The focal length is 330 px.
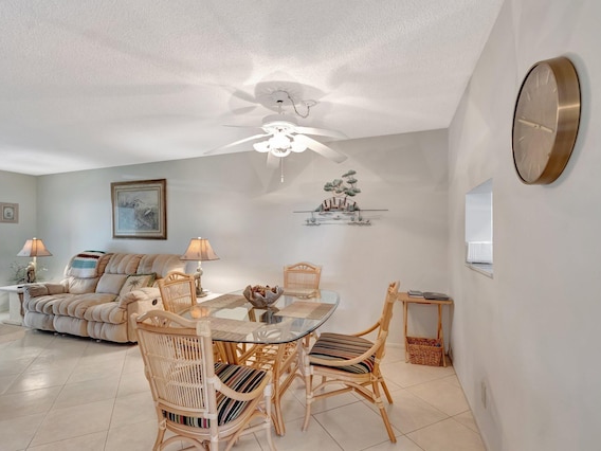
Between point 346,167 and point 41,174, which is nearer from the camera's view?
point 346,167

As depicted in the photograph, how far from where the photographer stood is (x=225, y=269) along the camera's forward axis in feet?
15.1

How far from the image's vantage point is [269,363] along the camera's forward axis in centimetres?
277

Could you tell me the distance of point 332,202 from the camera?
4.02m

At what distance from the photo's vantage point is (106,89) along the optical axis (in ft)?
8.12

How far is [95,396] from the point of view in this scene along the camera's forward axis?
2.67 metres

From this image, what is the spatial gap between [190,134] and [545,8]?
3.29 metres

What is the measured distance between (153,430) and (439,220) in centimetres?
328

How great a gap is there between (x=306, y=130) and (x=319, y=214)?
1.82m

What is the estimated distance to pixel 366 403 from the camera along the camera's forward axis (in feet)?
8.53

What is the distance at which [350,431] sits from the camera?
2238 mm

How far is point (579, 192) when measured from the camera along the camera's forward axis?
3.28 feet

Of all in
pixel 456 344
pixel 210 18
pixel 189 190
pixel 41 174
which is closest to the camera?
pixel 210 18

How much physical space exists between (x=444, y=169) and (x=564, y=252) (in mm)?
2755

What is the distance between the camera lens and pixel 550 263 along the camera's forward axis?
1.17 metres

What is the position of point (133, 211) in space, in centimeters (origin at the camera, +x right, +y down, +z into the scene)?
(-271, -23, 518)

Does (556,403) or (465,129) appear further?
(465,129)

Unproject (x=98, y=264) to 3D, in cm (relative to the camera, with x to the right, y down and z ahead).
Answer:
(-307, 59, 483)

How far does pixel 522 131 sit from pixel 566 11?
0.39 metres

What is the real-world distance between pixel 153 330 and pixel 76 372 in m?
2.46

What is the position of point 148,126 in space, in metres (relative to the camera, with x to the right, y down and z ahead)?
(-1.61, -1.05, 3.38)

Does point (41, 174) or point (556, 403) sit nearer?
point (556, 403)

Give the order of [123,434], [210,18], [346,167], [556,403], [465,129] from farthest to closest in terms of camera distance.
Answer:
[346,167]
[465,129]
[123,434]
[210,18]
[556,403]
